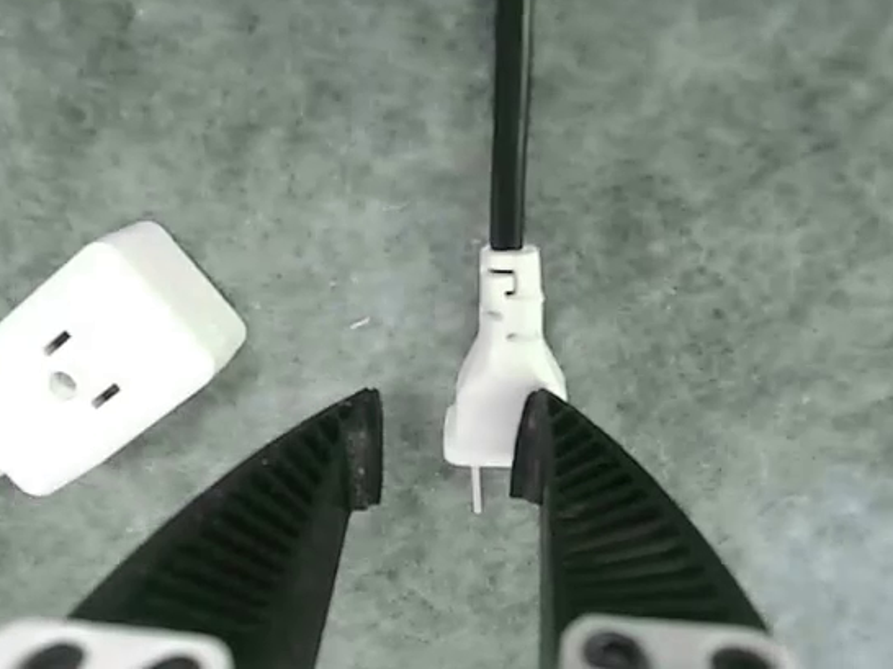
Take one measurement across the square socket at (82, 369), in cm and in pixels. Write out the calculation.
Real size: about 2.9 cm
Opposite edges: (23, 302), (138, 433)
Size in pixels = sqrt((138 - 23)^2 + (433 - 302)^2) = 174 px
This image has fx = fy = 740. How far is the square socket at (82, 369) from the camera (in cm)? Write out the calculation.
Distance from the camera = focal length * real size / size in pixels = 740 * 2.9 / 174 = 12.3 cm
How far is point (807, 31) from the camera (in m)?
0.109
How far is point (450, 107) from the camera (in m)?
0.120
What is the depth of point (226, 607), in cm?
8.1
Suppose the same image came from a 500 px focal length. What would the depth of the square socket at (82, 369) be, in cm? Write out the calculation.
Distance from the camera = focal length * real size / size in pixels = 500 * 2.9 / 174 = 8.3 cm
